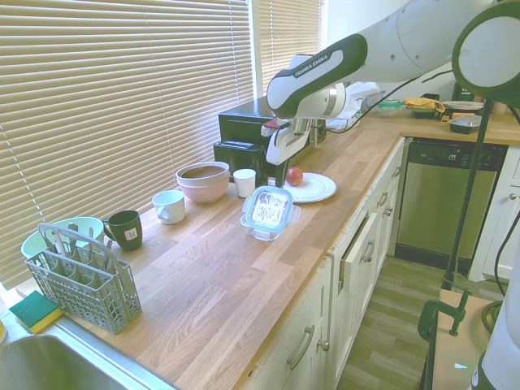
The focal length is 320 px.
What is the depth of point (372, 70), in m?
0.51
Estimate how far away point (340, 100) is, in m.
0.68
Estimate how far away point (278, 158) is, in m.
0.77
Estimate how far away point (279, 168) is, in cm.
87.0
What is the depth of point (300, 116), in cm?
67.1
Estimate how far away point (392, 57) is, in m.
0.48
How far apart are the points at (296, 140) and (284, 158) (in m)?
0.08
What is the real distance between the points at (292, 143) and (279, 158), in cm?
7.8
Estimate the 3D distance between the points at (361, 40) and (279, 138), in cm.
30.3
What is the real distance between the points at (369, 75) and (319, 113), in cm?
17.2
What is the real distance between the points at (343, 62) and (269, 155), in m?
0.30
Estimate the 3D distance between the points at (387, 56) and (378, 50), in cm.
1.7
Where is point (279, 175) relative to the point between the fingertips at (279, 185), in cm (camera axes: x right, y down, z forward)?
-0.2, -2.6, -2.7
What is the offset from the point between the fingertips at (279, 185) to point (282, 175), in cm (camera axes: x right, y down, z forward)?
0.5, -2.6, -3.2
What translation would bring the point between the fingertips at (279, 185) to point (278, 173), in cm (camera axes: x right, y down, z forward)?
-0.6, -3.3, -2.9
